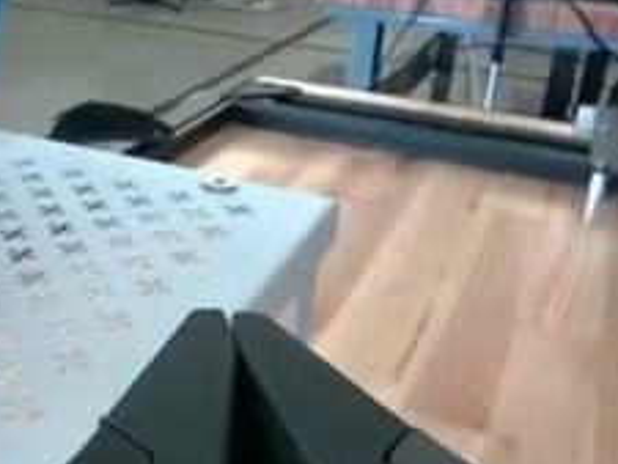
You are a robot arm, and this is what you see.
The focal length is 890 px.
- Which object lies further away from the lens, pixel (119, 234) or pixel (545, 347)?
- pixel (545, 347)
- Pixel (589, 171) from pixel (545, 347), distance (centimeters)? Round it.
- approximately 24 cm
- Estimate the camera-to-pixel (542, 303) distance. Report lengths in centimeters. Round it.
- approximately 47 cm
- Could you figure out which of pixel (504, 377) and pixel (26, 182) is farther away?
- pixel (504, 377)
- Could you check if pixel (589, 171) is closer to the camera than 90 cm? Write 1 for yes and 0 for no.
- 1
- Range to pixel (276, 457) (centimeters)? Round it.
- approximately 8 cm
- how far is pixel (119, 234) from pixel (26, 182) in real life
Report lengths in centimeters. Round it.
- approximately 4 cm
